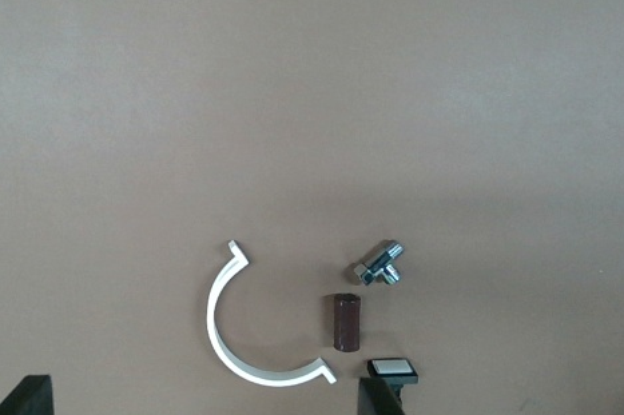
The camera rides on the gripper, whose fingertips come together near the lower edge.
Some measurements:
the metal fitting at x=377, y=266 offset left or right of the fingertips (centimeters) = right: 16
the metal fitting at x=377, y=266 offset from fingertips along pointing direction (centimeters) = 41
